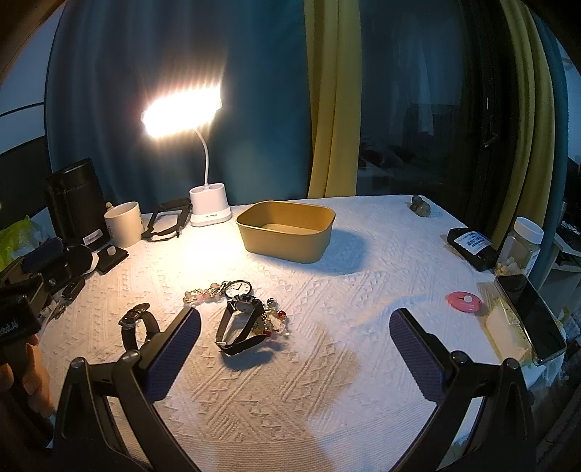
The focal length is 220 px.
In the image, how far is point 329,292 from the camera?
0.301 metres

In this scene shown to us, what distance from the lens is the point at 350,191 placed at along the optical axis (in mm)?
612

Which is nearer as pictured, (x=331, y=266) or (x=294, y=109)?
(x=331, y=266)

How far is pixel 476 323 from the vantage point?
0.213 metres

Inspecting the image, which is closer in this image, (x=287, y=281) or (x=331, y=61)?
(x=287, y=281)

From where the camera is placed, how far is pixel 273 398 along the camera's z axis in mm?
174

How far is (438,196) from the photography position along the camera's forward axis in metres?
1.012

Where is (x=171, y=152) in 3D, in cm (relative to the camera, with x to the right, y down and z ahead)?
(-33.4, -24.8, 50.5)

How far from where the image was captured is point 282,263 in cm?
36.5

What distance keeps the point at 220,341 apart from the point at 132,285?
8.56 inches

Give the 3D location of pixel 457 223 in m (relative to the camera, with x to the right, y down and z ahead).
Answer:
(0.423, -0.051, 0.459)

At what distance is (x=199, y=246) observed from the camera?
0.421 m

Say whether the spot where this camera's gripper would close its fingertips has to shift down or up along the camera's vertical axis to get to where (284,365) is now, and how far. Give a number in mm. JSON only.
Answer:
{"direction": "down", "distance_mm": 92}

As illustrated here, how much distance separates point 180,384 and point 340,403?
0.165m

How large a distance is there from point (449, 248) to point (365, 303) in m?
0.243

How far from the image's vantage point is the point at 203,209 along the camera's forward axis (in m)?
0.524

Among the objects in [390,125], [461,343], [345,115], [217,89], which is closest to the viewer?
[461,343]

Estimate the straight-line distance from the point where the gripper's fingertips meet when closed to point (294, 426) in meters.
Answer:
0.129

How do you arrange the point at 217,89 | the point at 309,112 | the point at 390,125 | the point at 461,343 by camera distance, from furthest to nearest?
the point at 390,125 → the point at 309,112 → the point at 217,89 → the point at 461,343

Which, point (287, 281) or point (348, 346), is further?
point (287, 281)

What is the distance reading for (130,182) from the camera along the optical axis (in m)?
0.531

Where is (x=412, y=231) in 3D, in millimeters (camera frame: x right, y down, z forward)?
(257, -26, 434)

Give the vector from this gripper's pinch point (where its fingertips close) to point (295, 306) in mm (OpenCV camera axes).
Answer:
(1, 46, 153)

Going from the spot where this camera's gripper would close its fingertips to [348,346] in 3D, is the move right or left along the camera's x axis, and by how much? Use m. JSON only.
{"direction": "right", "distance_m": 0.059}

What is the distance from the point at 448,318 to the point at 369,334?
0.118m

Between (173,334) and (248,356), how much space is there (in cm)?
16.4

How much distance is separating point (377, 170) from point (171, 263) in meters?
0.812
